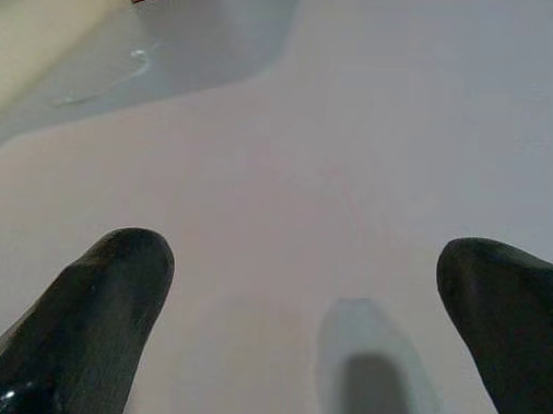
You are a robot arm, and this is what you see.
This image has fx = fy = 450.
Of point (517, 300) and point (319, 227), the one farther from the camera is point (319, 227).
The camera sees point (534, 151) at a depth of 18.0 cm.
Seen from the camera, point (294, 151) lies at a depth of 23.4 cm.
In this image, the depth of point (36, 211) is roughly 27.7 cm.
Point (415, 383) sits 12.6 cm from the camera.
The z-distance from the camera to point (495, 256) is 8.5 cm.
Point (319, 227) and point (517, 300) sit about 11.2 cm from each other.
